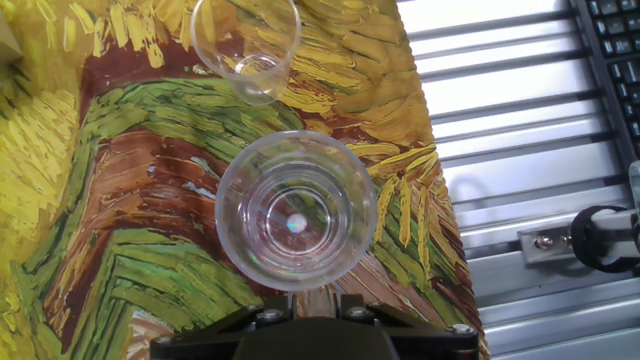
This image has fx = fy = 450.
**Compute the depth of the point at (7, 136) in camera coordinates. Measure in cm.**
Maybe 38.2 centimeters.

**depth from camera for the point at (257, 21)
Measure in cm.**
Depth: 40.6 centimeters.

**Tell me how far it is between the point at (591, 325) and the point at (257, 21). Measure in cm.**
Best guess: 38.7 centimeters.

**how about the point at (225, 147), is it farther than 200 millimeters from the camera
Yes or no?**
Yes.

